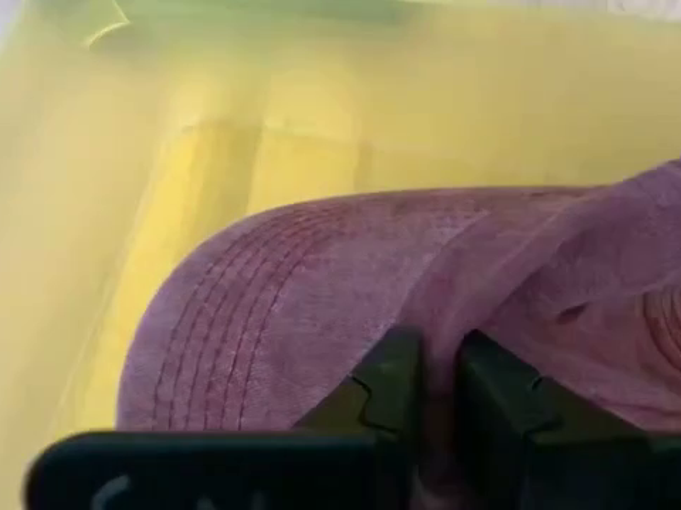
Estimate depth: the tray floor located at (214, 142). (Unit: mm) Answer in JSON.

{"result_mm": 208}

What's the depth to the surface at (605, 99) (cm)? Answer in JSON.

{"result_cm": 17.6}

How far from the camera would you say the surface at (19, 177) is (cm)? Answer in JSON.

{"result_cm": 22.6}

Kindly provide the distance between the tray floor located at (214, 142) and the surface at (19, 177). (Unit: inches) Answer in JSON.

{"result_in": 3.8}

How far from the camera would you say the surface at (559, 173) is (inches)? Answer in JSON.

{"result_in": 6.7}

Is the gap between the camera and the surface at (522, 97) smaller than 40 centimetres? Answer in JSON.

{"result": true}

